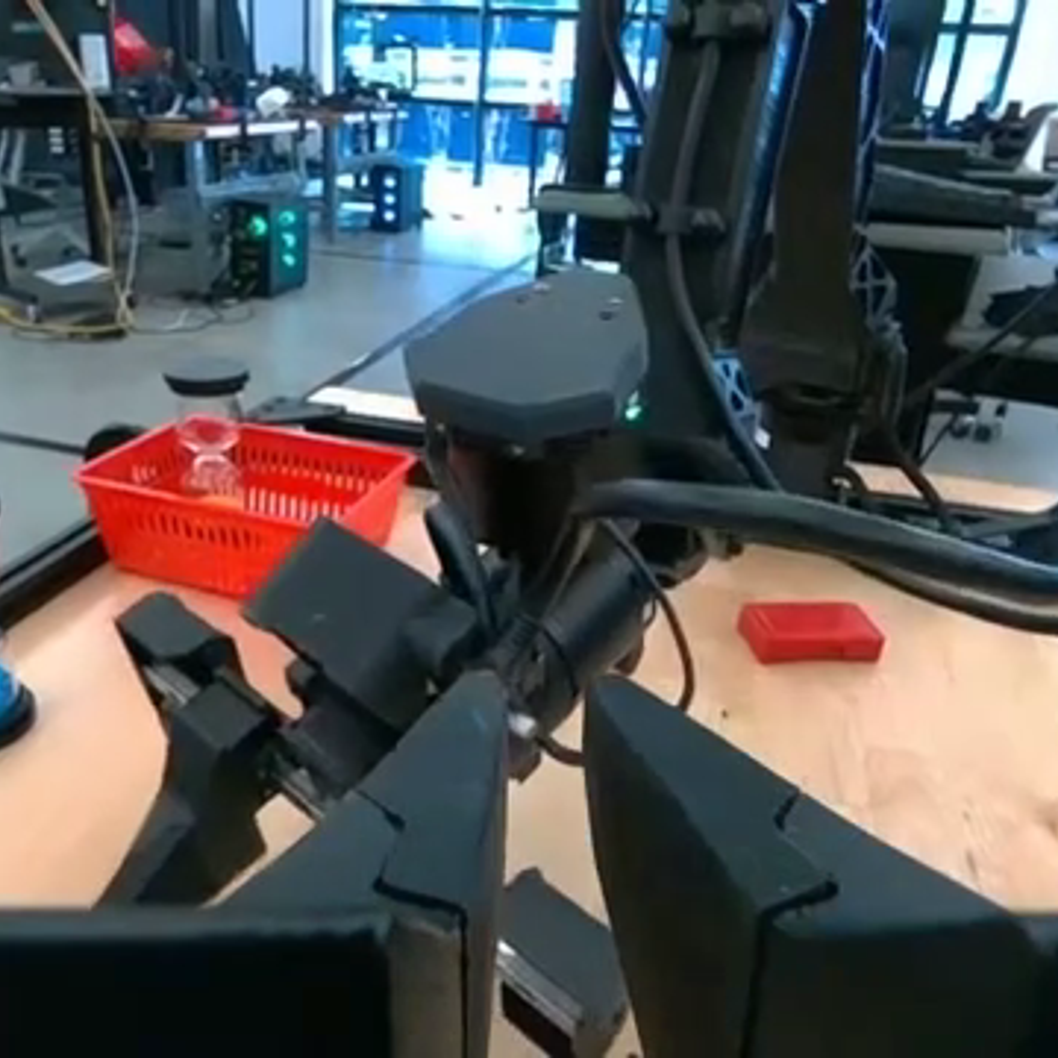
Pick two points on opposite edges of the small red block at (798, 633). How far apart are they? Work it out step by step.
Actual size ≈ 6.7 cm
Edges: (742, 633), (880, 633)
Size in pixels = 880 - 742 = 138 px
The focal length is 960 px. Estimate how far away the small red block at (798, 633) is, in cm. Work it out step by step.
Distance from the camera = focal length * actual size / size in pixels = 960 * 6.7 / 138 = 46.6 cm
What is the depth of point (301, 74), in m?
4.488
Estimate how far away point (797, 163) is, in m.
0.451
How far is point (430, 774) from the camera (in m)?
0.079
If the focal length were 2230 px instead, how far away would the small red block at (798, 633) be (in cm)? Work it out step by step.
Distance from the camera = focal length * actual size / size in pixels = 2230 * 6.7 / 138 = 108.3 cm
